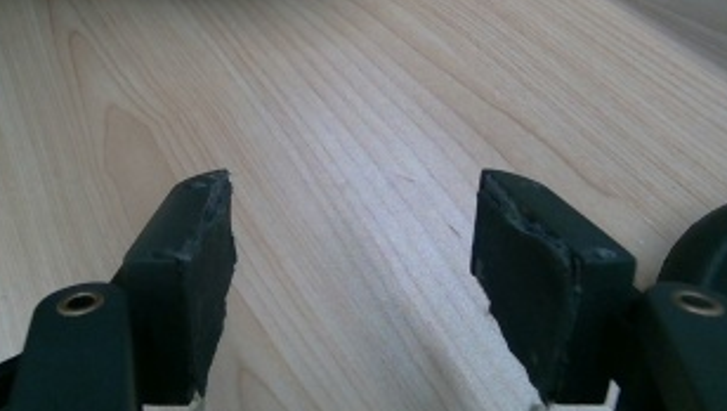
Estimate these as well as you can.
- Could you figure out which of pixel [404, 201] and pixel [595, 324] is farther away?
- pixel [404, 201]
